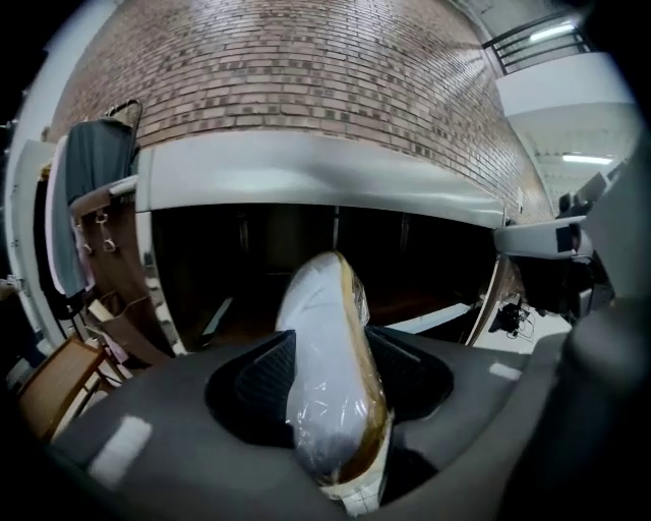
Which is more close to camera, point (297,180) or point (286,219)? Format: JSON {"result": "point (297,180)"}
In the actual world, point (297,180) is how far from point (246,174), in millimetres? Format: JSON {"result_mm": 57}
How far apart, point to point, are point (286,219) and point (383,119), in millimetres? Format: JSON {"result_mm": 729}
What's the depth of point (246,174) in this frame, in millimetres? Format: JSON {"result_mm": 145}
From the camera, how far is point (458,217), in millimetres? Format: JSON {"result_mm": 226}
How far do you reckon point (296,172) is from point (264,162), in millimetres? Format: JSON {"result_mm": 37}
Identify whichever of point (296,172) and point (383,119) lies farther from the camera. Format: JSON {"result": "point (383,119)"}
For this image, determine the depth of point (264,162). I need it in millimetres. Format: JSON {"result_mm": 147}
